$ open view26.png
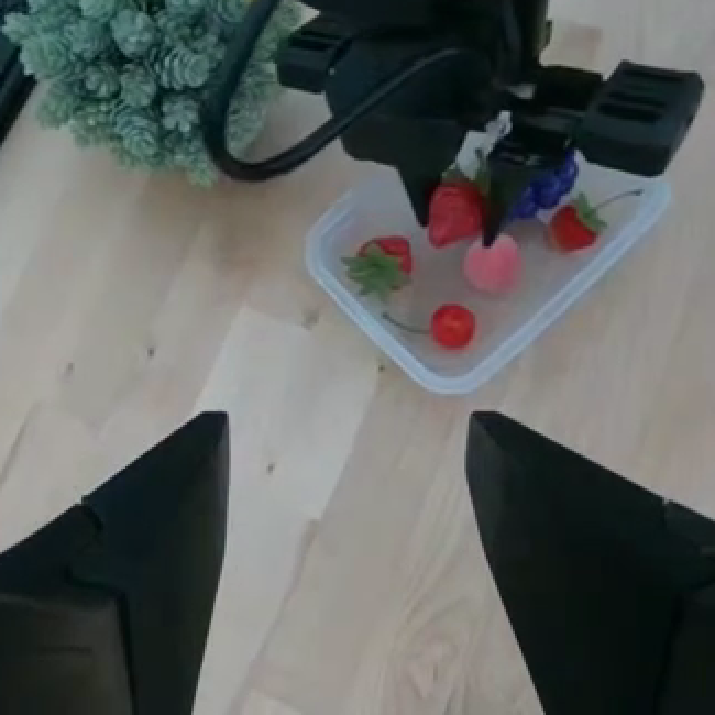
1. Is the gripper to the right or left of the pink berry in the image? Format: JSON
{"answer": "left"}
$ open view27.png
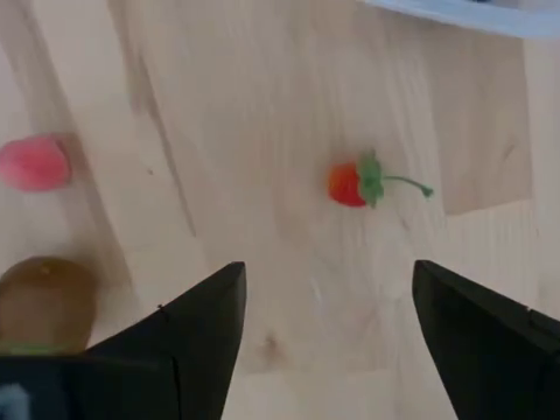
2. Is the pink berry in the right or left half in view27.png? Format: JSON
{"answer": "left"}
